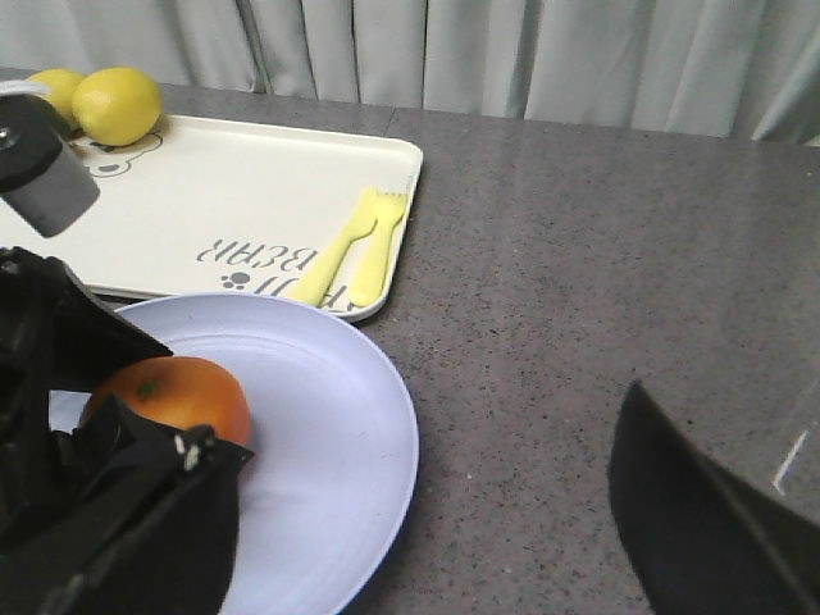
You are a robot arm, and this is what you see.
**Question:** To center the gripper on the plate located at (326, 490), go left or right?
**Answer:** left

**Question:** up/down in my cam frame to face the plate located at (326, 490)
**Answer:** down

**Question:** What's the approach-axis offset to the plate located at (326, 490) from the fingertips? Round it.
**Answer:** 16 cm

